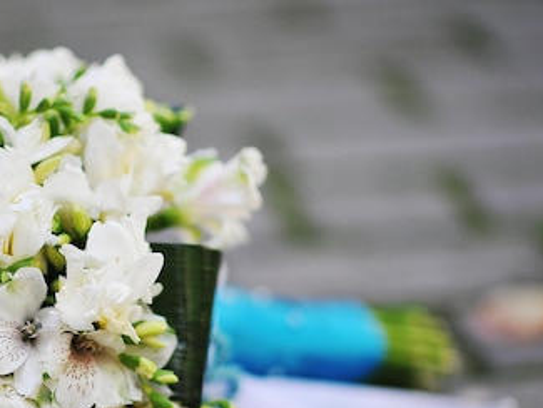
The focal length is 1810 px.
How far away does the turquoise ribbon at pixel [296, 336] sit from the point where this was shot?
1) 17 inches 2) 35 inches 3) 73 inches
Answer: 2) 35 inches
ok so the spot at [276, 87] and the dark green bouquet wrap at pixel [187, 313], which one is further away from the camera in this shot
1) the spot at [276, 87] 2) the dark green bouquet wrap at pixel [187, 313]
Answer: 1) the spot at [276, 87]
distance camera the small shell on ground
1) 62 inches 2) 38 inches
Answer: 2) 38 inches
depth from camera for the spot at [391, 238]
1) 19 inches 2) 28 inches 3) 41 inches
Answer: 3) 41 inches
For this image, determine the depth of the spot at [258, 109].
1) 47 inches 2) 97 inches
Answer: 1) 47 inches
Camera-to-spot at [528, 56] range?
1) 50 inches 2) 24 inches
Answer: 1) 50 inches
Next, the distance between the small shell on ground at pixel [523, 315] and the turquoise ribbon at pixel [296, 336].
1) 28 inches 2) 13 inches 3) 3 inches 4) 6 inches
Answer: 4) 6 inches
